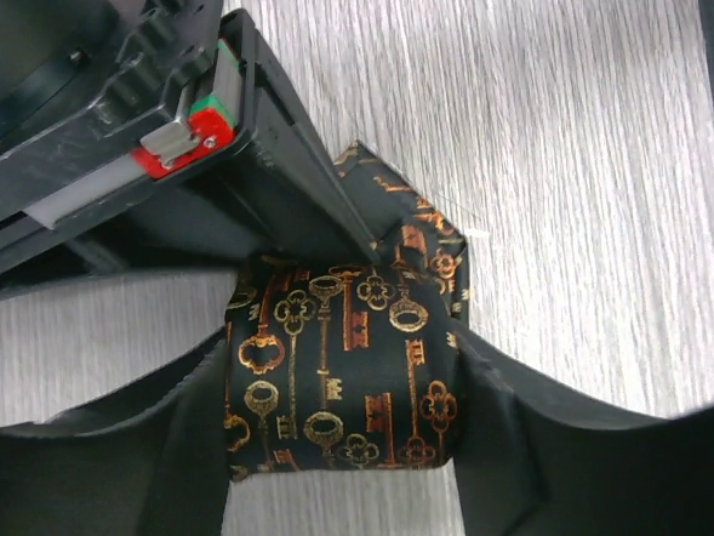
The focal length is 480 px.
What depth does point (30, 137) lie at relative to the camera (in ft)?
0.27

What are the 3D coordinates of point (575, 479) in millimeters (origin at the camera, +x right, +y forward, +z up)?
(29, 63, -28)

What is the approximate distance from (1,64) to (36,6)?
0.01 metres

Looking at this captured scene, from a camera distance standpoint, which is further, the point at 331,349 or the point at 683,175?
the point at 683,175

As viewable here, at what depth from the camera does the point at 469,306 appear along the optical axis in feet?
0.57

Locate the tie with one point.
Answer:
(335, 376)

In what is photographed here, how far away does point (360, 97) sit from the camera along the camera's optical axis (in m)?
0.18

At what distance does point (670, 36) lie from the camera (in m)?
0.18

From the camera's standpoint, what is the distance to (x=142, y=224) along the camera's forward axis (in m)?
0.13

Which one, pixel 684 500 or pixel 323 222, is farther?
pixel 323 222

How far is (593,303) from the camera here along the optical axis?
17.3 centimetres

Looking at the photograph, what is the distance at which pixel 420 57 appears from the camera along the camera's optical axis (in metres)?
0.18

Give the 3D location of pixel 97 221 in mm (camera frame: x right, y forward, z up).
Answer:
(-54, 99, 10)

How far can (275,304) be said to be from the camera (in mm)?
130

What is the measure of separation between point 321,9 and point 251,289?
118 mm

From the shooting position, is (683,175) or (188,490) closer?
(188,490)

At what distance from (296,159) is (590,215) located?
11.8 centimetres

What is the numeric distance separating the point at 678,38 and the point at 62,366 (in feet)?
0.87
